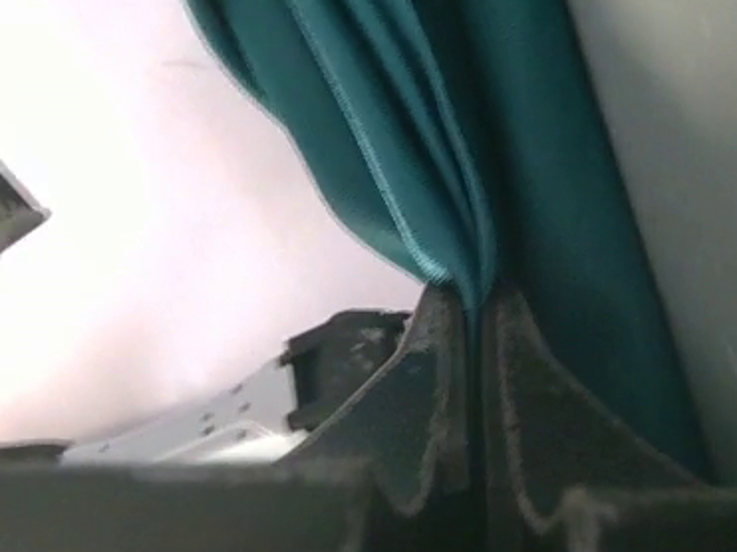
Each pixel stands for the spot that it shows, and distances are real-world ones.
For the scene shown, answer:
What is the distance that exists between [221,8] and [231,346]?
830mm

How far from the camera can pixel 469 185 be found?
13.3cm

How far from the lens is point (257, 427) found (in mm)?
584

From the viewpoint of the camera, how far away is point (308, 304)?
3.114 ft

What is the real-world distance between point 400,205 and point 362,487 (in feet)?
0.334

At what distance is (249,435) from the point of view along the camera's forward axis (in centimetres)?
58.3

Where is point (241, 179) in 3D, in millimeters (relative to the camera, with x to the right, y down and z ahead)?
(-121, -95, 855)

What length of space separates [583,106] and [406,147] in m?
0.031

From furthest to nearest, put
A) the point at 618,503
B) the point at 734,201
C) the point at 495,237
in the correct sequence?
1. the point at 495,237
2. the point at 734,201
3. the point at 618,503

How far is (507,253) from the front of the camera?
0.142 m

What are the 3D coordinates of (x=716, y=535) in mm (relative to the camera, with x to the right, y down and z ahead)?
(13, 10, 31)

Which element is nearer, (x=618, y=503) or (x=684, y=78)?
(x=618, y=503)

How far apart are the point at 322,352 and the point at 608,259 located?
45.5cm

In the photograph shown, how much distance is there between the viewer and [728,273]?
0.347 feet

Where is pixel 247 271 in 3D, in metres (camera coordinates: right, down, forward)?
(-0.122, -0.007, 0.916)

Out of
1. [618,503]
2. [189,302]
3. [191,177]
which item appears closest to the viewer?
[618,503]

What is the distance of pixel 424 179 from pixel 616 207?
0.111 feet

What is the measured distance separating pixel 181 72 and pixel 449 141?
694 millimetres

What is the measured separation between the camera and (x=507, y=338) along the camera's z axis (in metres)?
0.114

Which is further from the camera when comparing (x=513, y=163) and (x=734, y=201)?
(x=513, y=163)

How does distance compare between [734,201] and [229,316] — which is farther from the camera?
[229,316]

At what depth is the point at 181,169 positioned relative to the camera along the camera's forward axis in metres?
0.843

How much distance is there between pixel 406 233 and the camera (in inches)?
5.37
